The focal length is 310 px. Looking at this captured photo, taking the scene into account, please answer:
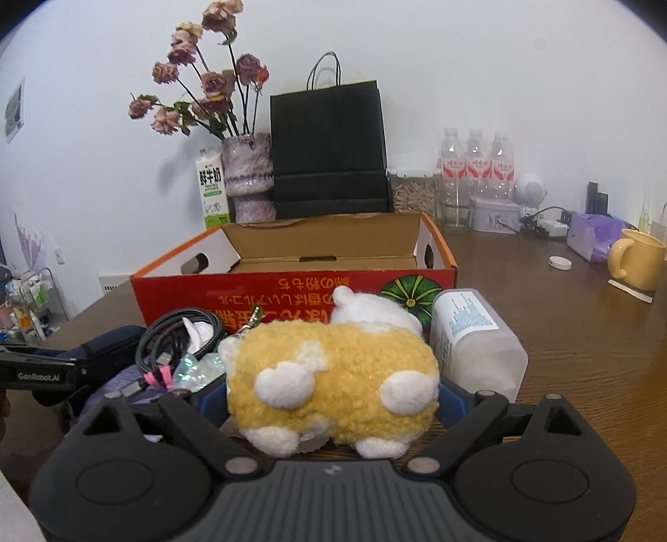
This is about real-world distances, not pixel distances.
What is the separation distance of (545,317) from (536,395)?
0.441 ft

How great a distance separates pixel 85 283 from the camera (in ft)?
3.899

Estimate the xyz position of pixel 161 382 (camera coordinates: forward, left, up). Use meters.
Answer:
(0.206, 0.132, -0.063)

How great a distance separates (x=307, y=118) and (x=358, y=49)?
24.9 cm

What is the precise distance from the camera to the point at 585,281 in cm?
35.3

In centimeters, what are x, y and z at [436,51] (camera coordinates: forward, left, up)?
(53.9, -24.8, 60.6)

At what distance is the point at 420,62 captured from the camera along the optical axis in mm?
565

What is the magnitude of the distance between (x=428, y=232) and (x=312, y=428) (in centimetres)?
32.9

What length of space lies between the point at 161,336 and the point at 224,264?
0.776 feet

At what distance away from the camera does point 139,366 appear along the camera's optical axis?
0.218m

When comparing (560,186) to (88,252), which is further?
(88,252)

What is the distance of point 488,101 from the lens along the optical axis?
1.867 ft

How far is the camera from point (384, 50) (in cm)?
56.8

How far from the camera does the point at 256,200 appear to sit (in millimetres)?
717

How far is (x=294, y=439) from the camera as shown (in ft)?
0.345

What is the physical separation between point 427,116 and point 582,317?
58.8 centimetres

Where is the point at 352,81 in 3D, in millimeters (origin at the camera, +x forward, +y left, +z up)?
(626, -45, 542)

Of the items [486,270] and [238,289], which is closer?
[238,289]

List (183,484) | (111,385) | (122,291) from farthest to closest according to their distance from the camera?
(122,291) > (111,385) > (183,484)

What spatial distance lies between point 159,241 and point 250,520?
1.137 meters

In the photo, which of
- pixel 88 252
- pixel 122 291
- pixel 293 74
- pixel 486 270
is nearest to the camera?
pixel 486 270

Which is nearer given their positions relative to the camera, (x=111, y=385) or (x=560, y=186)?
(x=111, y=385)

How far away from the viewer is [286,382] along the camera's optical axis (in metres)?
0.100
